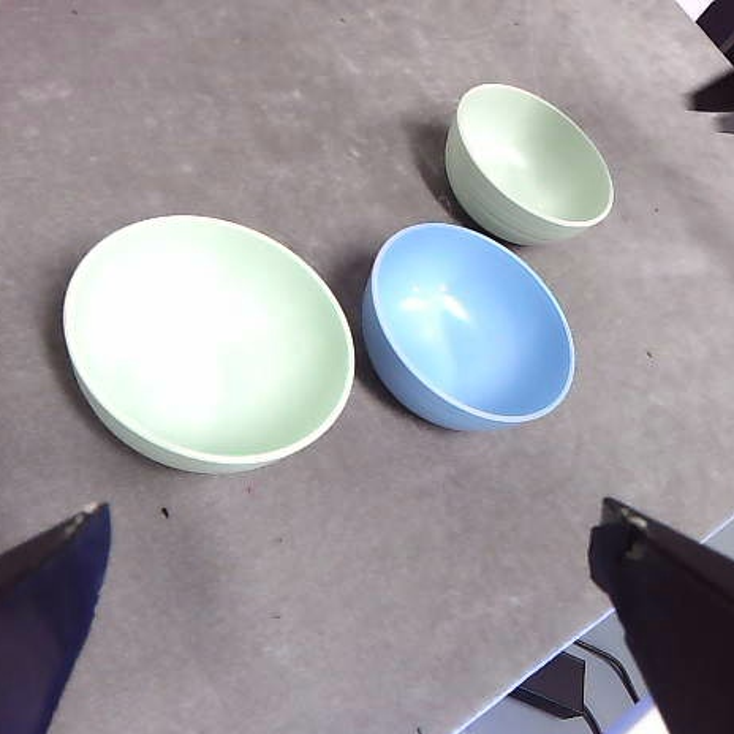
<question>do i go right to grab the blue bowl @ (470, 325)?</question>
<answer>Yes.</answer>
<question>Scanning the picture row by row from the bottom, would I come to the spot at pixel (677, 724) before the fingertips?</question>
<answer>Yes.</answer>
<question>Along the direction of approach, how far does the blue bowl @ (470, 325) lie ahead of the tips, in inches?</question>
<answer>13.6 in.</answer>
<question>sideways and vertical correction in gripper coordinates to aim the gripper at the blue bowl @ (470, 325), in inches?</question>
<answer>3.0 in right, 2.4 in down.</answer>
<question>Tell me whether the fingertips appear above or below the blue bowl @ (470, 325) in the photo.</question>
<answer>Below.</answer>
